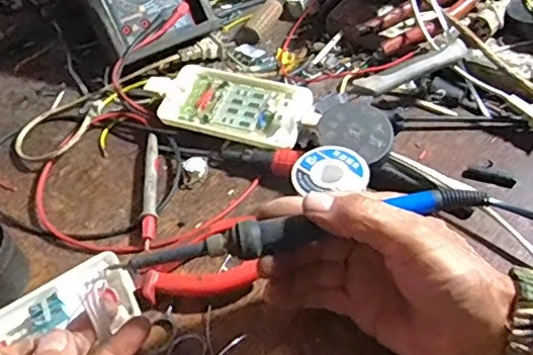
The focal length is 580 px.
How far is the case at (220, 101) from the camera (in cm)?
49.5
